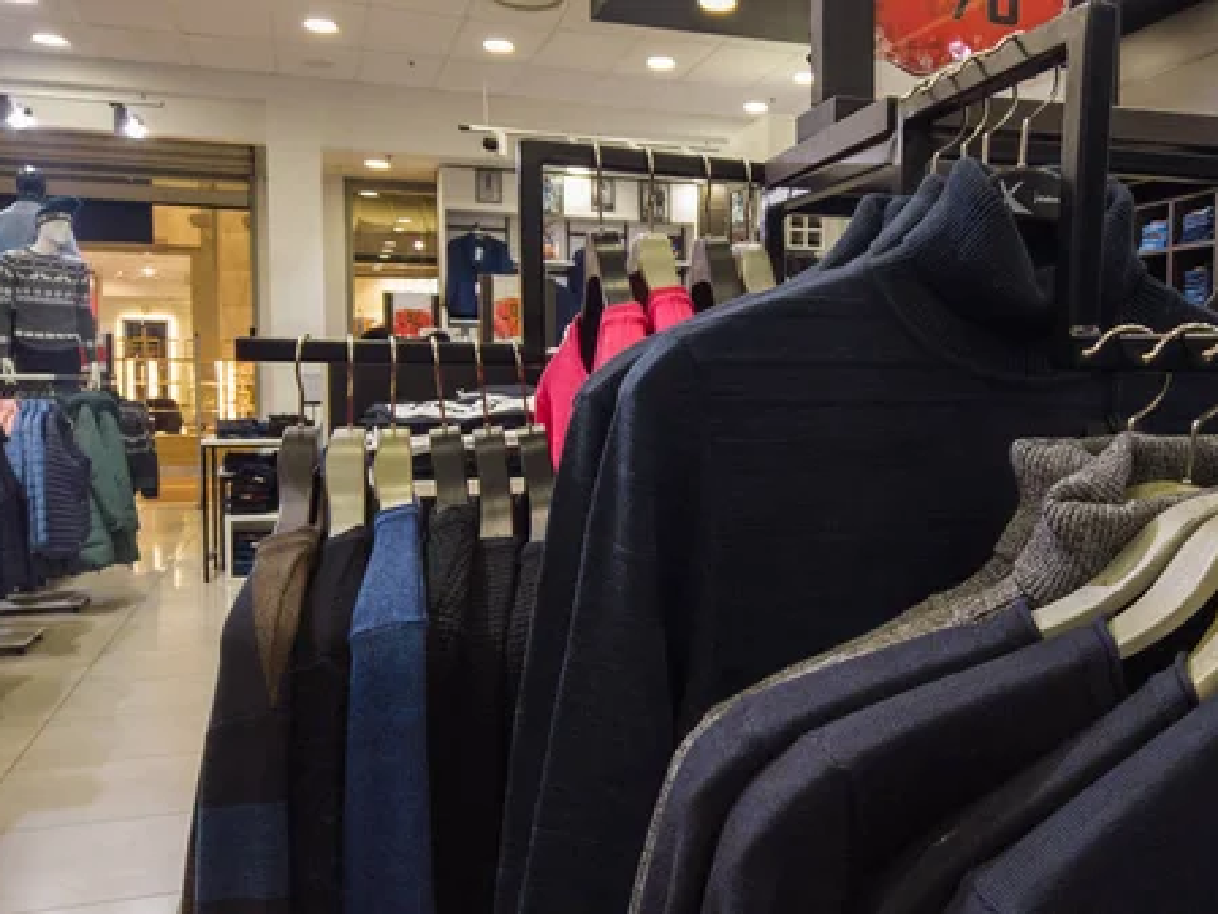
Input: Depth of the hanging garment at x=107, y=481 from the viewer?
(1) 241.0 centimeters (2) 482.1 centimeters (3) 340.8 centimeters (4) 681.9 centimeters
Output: 2
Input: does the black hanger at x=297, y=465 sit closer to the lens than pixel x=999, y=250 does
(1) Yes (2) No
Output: 2
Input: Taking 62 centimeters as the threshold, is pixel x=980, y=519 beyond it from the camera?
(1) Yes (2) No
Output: 1
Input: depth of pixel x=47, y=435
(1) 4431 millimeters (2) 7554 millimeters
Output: 1
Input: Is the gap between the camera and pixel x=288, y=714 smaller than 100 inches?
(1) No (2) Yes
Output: 2
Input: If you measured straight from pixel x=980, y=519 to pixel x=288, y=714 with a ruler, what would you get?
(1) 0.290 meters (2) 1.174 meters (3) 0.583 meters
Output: 3
